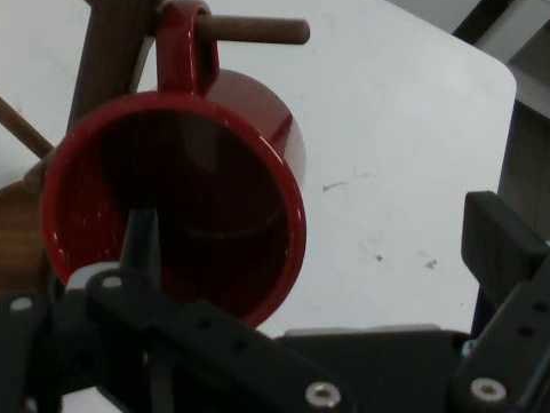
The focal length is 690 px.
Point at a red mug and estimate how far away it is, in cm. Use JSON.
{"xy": [205, 149], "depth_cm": 28.6}
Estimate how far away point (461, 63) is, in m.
0.74
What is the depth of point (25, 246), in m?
0.47
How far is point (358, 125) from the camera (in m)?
0.65
